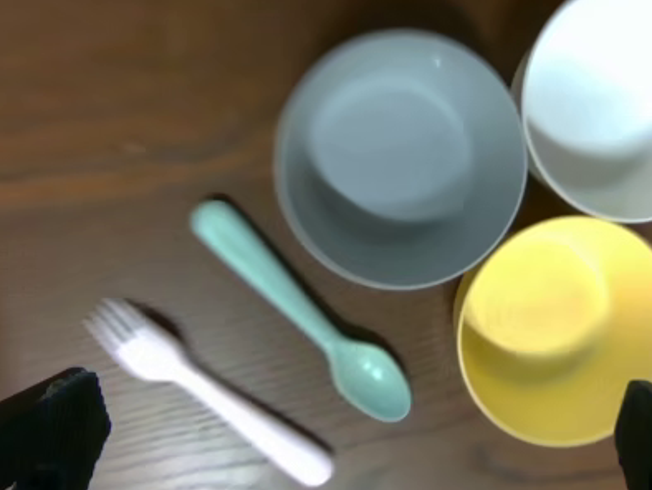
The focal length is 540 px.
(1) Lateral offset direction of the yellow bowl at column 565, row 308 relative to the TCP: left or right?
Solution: right
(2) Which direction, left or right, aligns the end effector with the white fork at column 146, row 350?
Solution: left
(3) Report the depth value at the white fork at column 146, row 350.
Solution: 280 mm
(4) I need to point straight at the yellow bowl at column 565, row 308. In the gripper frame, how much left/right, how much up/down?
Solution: 122 mm to the right, then 104 mm down
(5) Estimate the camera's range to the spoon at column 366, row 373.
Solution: 295 mm
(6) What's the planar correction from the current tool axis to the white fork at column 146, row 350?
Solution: 109 mm to the left, then 105 mm down
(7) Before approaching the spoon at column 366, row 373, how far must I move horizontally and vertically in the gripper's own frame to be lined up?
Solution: 7 mm to the right, then 127 mm down
